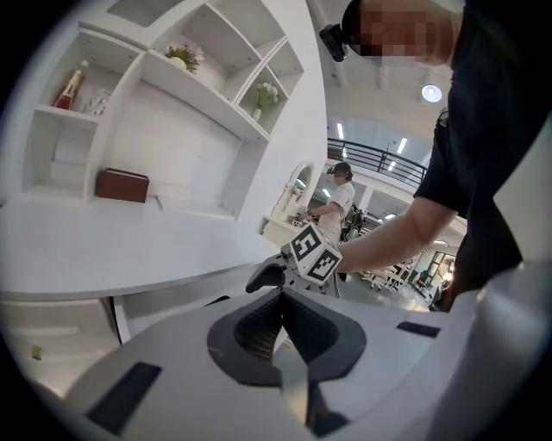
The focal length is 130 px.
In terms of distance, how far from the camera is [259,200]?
120.3 centimetres

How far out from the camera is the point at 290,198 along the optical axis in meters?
1.565

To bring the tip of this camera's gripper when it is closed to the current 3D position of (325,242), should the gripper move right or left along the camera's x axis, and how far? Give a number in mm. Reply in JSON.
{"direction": "right", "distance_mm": 64}

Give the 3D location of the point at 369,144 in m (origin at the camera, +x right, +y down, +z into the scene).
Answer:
(3.517, -2.969, 3.962)

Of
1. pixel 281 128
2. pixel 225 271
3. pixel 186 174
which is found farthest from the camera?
pixel 281 128

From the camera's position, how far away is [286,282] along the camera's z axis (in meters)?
0.223

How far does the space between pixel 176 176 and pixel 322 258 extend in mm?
785

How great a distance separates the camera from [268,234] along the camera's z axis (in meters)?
1.384

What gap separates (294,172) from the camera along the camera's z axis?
4.974ft

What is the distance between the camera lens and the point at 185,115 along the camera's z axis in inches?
18.36

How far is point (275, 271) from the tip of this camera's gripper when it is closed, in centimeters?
18.2

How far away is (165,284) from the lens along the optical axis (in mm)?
183

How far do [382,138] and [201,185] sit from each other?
5.798 metres

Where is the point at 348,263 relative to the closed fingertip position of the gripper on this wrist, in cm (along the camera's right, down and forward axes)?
(14.7, 4.1, 14.7)

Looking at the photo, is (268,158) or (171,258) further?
(268,158)

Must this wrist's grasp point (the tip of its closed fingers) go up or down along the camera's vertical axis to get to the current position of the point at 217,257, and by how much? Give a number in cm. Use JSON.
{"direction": "down", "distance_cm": 5.4}

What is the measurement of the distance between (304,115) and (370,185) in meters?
3.191

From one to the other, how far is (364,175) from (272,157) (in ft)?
11.491

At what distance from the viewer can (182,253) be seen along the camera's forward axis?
28.7cm

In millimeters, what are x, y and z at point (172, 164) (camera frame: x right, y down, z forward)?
(-547, -298, 535)

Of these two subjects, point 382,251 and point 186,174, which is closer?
point 382,251

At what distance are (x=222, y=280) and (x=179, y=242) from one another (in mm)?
196

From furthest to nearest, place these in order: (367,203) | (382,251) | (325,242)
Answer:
1. (367,203)
2. (382,251)
3. (325,242)

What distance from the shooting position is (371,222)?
3.879 meters

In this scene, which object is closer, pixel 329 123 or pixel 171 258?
pixel 171 258

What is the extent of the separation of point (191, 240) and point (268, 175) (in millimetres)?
939

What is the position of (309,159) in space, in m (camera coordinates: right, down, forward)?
(0.436, -0.866, 1.703)
